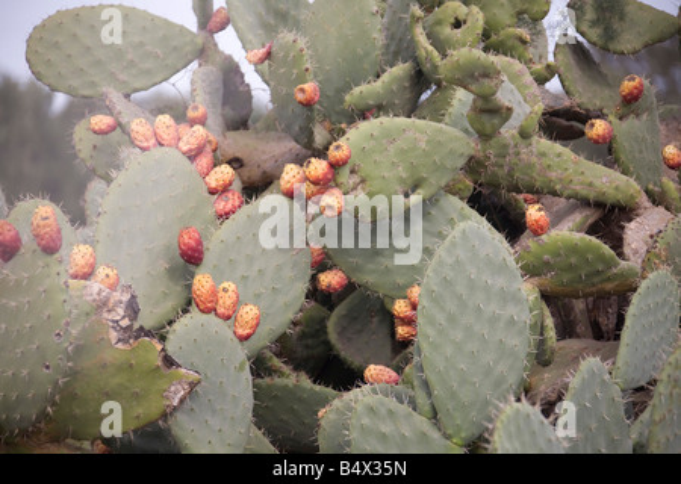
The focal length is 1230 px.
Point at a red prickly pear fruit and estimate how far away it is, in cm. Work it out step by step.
Position in the image: (46, 230)
Edges: (40, 206), (53, 253)
Size in the image = √((53 − 40)² + (253 − 206)²) = 49 px
True size ≈ 6.6 cm
Depth = focal length × true size ÷ size in the image = 1230 × 6.6 ÷ 49 = 165.7 cm
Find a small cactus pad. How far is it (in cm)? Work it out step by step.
Position in the image: (108, 50)
Edges: (26, 53), (200, 46)
Size in the image = √((200 − 26)² + (53 − 46)²) = 174 px
True size ≈ 33.3 cm
Depth = focal length × true size ÷ size in the image = 1230 × 33.3 ÷ 174 = 235.4 cm
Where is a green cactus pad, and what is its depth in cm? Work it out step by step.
Position in the image: (472, 328)
Edges: (468, 442), (475, 224)
Size in the image = √((475 − 468)² + (442 − 224)²) = 218 px
True size ≈ 29.5 cm
Depth = focal length × true size ÷ size in the image = 1230 × 29.5 ÷ 218 = 166.4 cm
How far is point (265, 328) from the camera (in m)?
1.89
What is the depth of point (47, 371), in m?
1.62
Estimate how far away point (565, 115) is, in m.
2.42
